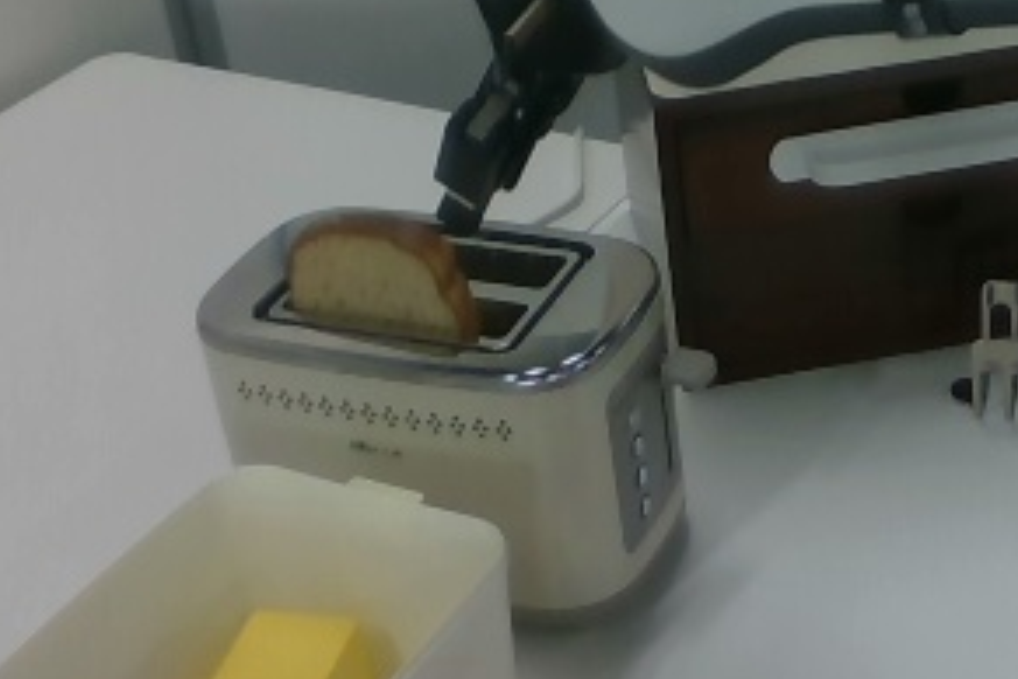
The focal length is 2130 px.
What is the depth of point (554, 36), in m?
0.952
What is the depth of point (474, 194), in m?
1.003
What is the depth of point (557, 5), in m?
0.943
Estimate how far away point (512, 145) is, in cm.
101.2
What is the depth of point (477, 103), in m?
1.008
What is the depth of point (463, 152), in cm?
97.8
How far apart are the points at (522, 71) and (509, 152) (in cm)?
5.7
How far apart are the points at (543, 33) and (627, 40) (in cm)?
16.4
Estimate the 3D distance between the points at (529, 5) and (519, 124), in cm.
7.4
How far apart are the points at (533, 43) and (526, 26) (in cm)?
0.9
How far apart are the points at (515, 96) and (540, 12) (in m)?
0.049
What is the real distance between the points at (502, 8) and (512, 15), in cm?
0.7
